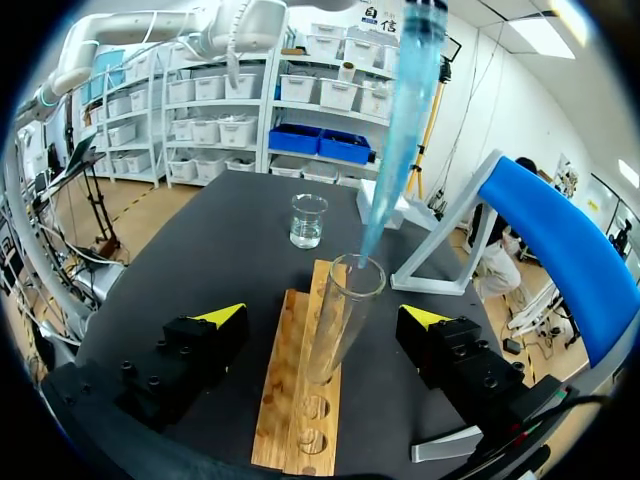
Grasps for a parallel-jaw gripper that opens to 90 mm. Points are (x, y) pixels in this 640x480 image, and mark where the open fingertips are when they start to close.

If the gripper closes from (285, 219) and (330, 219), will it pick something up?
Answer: Yes

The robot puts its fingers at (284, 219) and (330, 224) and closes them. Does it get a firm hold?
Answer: Yes

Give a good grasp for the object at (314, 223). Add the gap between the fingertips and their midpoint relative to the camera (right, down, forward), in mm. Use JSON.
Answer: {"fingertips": [[284, 214], [330, 221]], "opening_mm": 84, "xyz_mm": [-30, -29, 382]}

